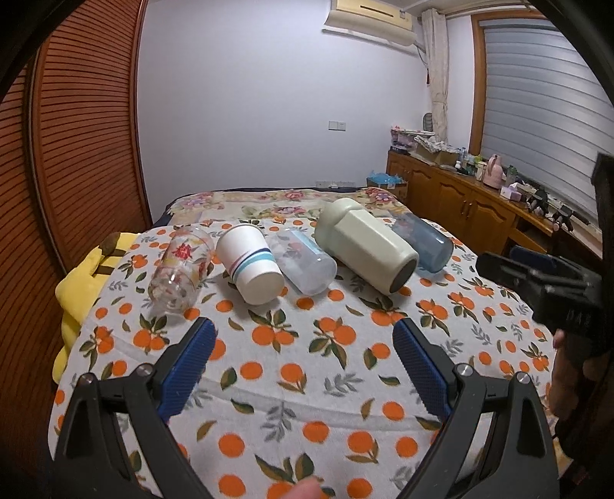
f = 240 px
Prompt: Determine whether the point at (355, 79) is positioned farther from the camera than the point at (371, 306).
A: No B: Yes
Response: B

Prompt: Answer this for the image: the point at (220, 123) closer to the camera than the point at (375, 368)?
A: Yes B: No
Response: B

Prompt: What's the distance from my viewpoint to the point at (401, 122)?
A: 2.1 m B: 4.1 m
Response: A

